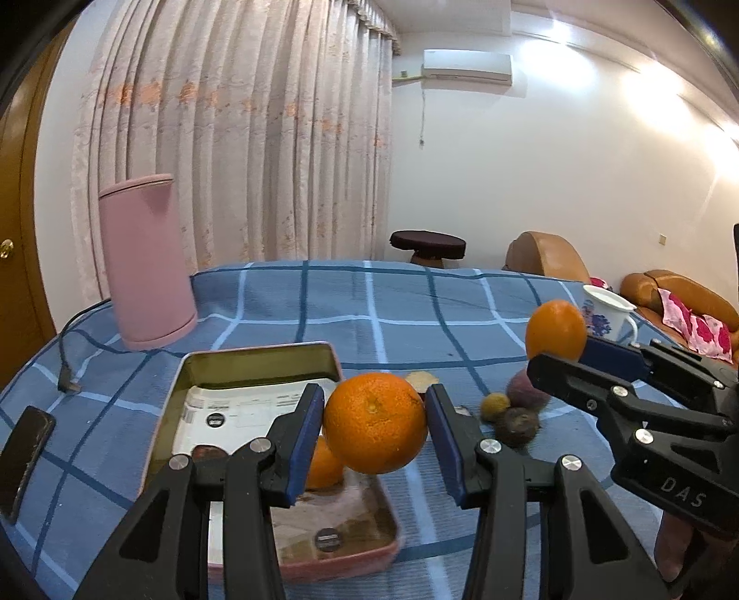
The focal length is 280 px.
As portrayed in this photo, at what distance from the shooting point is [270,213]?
1.321 meters

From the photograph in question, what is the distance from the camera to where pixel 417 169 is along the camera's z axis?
92.34 inches

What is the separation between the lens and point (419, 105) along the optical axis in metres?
2.063

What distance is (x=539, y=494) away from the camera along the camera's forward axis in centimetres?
6.0

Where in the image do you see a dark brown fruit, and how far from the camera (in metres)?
(206, 452), 0.154 metres

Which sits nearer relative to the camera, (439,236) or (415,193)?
(439,236)

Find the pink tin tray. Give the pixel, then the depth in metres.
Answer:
(258, 357), 0.254 metres

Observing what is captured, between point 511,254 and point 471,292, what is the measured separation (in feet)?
5.645

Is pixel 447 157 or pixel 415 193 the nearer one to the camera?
pixel 447 157

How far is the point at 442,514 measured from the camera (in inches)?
6.15

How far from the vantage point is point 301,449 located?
0.079 meters

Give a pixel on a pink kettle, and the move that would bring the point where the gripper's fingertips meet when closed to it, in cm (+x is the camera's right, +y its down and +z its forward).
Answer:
[146, 260], offset (-28.1, -10.7, 13.6)

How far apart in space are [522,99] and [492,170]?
31.49 inches

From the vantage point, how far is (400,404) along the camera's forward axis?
0.110 meters

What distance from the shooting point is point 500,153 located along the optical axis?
6.618ft

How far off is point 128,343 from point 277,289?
0.821 ft

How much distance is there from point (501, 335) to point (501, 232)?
7.530 ft

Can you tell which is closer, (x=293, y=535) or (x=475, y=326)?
(x=293, y=535)

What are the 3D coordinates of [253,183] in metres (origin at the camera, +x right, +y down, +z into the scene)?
(-0.551, -0.626, 1.132)

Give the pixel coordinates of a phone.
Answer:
(24, 448)

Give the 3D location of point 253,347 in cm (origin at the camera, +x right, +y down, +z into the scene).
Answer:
(-11.1, 2.8, 25.0)
